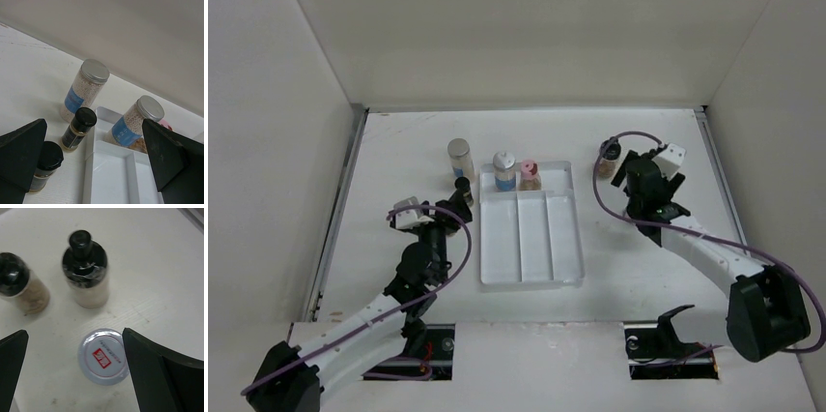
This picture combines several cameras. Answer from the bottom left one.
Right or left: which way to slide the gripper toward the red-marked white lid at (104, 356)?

The red-marked white lid at (104, 356) is positioned to the gripper's right.

